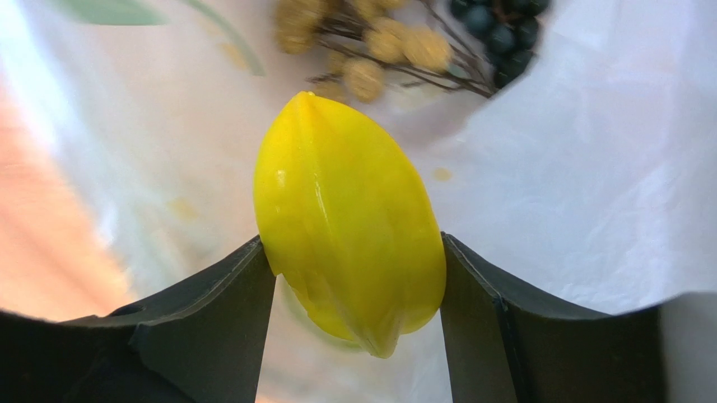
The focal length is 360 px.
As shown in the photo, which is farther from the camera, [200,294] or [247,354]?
[247,354]

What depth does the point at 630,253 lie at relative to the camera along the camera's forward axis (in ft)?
1.07

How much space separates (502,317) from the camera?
7.4 centimetres

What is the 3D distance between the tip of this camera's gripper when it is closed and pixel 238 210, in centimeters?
13.3

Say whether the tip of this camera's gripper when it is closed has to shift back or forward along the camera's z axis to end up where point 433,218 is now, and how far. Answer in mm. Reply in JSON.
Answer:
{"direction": "back", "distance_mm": 28}

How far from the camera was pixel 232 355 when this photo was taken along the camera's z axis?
9.6 centimetres

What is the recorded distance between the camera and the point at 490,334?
8.0cm

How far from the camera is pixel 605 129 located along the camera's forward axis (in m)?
0.29

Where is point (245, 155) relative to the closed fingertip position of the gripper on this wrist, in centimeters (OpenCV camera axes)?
(-7.4, -4.8, 9.8)

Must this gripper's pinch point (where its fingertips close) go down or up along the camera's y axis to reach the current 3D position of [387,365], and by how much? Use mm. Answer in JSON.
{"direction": "down", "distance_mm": 122}

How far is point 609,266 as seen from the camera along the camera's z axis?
32.0 centimetres

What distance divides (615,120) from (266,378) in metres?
0.35

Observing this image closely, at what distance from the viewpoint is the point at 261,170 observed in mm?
115

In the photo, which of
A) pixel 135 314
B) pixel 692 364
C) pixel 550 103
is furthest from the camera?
pixel 550 103

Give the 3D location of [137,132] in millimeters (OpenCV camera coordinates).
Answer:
(-140, -44, 232)

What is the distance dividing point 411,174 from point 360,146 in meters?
0.02

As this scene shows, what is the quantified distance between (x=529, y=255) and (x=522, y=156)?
8.5cm

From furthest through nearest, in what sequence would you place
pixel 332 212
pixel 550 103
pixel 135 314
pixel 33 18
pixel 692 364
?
pixel 550 103
pixel 33 18
pixel 332 212
pixel 135 314
pixel 692 364

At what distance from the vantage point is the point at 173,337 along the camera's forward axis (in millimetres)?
66

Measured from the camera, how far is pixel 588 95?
0.29 metres

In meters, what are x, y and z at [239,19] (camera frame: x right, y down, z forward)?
(-0.073, -0.114, 0.227)

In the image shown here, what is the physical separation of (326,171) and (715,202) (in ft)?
1.36

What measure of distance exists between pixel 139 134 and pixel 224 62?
0.07m

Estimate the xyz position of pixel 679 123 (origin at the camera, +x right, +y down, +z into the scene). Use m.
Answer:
(0.279, -0.066, 0.307)

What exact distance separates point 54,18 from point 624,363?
0.974 feet

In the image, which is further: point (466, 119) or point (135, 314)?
point (466, 119)

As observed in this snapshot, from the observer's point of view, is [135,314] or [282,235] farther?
[282,235]
